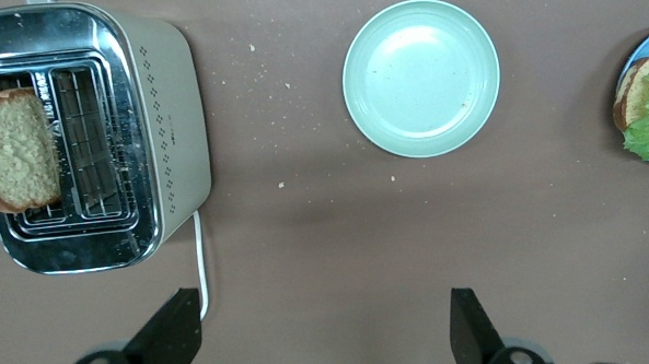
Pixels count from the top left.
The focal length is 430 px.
Is the bread slice at (30,180) found on the right side of the jaws from the camera's view? Write 1 for yes and 0 for no.
0
If I'm the end effector, what's the offset to the toaster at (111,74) from my fingertips in inches? Digits only. Use signs: + is right and up and forward.
[-7.9, 3.9, 8.2]
To center the gripper on the blue plate at (421,74), go left or right?
right
